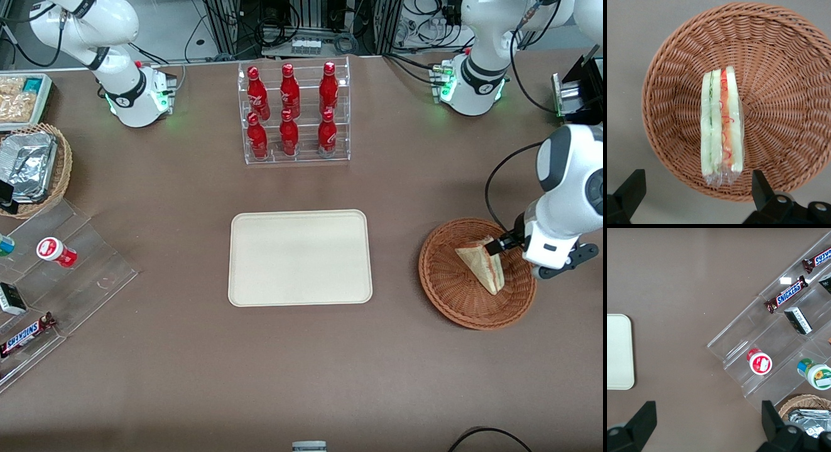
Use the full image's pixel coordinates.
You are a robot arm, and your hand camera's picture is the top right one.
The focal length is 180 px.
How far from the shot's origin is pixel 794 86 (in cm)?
28.4

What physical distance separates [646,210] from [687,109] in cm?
25.2

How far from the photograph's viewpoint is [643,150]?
1.134ft

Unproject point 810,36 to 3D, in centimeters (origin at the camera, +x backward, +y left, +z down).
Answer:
(-22.6, -11.2, -9.3)

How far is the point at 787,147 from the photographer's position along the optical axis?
31.1 cm

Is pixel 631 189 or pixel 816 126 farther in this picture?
pixel 816 126

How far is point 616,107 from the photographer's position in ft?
1.07

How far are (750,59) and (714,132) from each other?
0.456 ft

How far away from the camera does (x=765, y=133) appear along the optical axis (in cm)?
30.6

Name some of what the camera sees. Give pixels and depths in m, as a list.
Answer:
- basket (787, 102): 0.289 m
- sandwich (721, 126): 0.206 m

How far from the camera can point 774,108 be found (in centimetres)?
29.4

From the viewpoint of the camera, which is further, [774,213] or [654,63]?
[654,63]

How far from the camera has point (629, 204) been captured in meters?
0.12

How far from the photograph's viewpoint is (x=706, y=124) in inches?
8.32

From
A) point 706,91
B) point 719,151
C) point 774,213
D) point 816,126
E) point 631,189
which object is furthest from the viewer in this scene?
point 816,126

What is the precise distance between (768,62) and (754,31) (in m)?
0.05

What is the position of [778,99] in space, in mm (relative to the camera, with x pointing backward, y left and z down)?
(-289, -94, -20)

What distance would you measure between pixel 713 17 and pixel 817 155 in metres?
0.24
